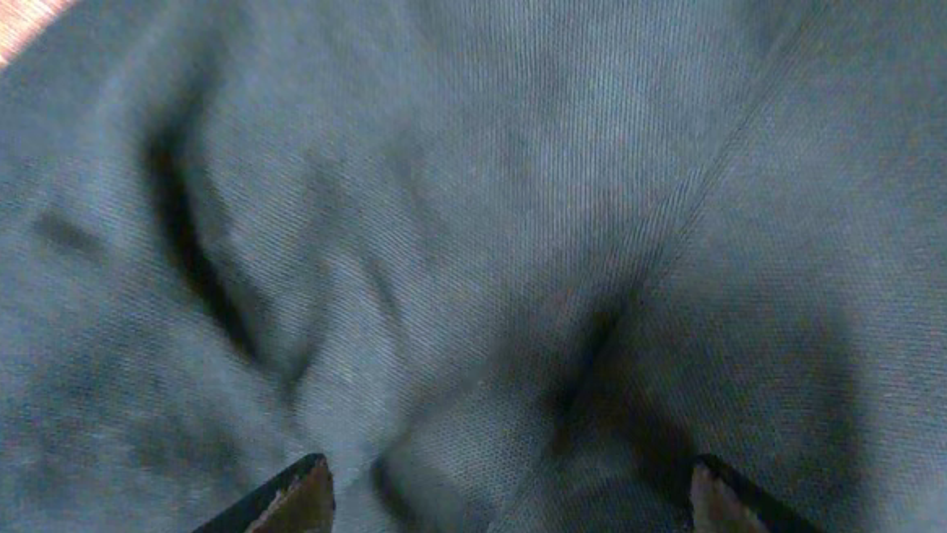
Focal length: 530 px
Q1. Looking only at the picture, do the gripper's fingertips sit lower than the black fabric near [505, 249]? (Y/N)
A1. Y

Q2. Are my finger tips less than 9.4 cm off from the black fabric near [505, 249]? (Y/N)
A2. Y

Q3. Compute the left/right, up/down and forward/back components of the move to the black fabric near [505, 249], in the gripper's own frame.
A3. 0.1 cm to the left / 3.4 cm up / 2.8 cm forward

